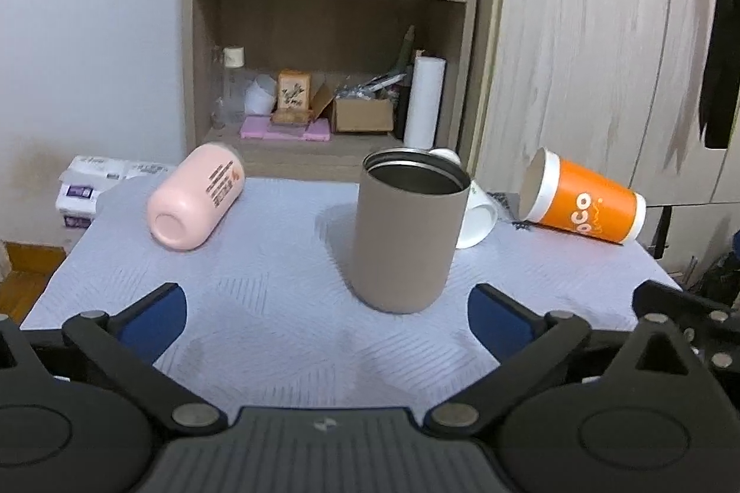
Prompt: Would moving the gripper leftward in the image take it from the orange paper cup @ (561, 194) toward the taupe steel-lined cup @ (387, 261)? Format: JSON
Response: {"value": "yes"}

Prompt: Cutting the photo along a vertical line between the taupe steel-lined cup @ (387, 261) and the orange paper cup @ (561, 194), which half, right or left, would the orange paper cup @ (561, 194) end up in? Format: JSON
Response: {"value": "right"}

